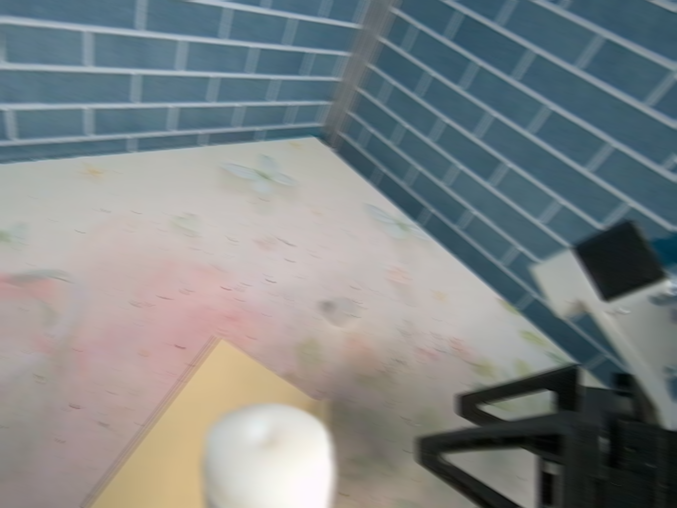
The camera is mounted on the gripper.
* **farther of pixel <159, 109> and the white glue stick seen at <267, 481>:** pixel <159, 109>
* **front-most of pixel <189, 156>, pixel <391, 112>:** pixel <189, 156>
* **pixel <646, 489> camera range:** 0.179 metres
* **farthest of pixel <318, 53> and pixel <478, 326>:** pixel <318, 53>
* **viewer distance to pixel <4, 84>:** 0.396 metres
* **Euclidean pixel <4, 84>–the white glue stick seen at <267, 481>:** 0.530 metres
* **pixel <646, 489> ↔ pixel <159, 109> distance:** 0.607 metres
